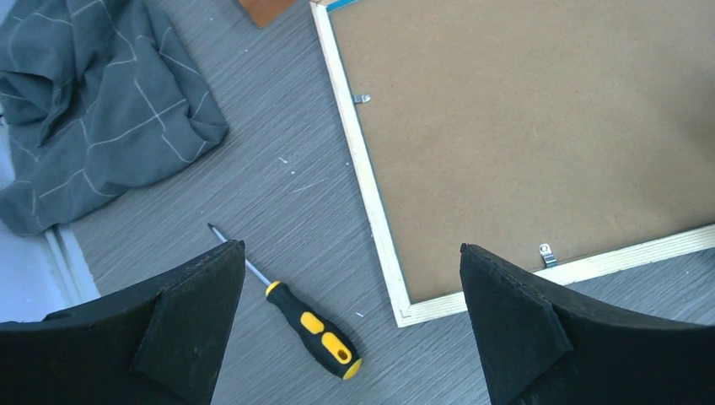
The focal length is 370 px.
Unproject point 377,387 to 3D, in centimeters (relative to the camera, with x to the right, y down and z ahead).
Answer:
(1.7, 15.0, 29.8)

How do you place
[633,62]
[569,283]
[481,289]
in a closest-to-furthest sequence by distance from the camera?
1. [481,289]
2. [569,283]
3. [633,62]

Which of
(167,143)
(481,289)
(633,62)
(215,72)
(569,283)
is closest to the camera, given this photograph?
(481,289)

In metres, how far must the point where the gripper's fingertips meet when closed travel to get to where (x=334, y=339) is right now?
0.167

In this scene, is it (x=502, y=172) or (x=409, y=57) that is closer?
(x=502, y=172)

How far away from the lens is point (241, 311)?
0.340 metres

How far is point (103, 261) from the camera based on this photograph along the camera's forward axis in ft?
1.275

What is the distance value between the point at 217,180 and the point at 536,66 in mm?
328

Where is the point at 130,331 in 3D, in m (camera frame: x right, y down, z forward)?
(-0.047, 0.026, 0.074)

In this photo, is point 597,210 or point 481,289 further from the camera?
point 597,210

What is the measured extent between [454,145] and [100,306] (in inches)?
11.66

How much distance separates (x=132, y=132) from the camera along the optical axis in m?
0.388

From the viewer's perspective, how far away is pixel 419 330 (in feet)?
0.987

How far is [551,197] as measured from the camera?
0.981 ft

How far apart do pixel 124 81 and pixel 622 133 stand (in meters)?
0.491

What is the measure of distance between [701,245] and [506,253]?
0.131 metres

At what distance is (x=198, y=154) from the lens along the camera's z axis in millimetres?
369

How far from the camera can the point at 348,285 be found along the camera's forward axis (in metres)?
0.322

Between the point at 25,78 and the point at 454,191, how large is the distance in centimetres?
48.9

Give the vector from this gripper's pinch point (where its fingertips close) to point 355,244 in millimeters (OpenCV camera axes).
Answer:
(1, 18, 180)

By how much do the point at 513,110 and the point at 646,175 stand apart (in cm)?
11.6

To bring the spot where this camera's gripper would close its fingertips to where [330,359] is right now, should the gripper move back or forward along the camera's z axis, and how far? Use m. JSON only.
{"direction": "forward", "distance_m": 0.135}

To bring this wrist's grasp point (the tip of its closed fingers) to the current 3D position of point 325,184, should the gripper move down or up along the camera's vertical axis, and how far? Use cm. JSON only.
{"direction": "up", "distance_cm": 3.7}

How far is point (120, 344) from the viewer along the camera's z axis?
0.234ft

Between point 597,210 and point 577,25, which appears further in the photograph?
point 577,25

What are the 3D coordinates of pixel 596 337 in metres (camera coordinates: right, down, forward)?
(0.043, 0.024, 0.064)

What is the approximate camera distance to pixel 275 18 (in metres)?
0.408
